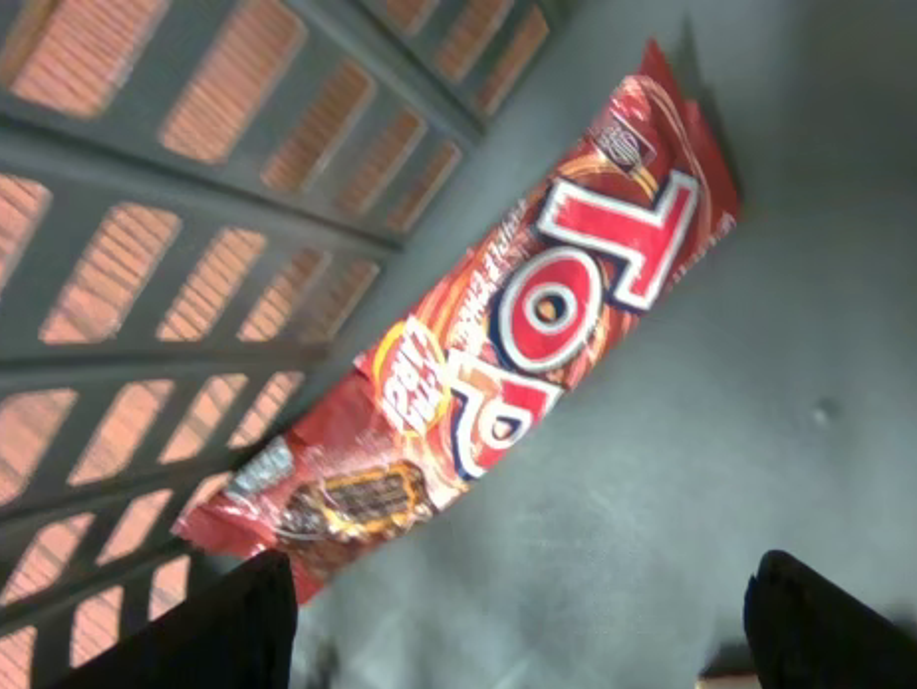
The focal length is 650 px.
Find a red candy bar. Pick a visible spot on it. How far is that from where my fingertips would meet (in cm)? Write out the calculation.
Where the fingertips would meet: at (510, 586), depth ~ 9.5 cm
Red candy bar: at (507, 334), depth ~ 16.0 cm
Ahead = object depth - fingertip depth = 16.0 - 9.5 = 6.5 cm
Right of the fingertips ~ -0.2 cm
Down from the fingertips ~ -4.0 cm
Total distance = sqrt(ahead**2 + right**2 + down**2) = sqrt(6.5**2 + (-0.2)**2 + (-4.0)**2) = 7.6 cm
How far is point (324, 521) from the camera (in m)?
0.17
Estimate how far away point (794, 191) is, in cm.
16.7
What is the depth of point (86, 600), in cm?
15.7
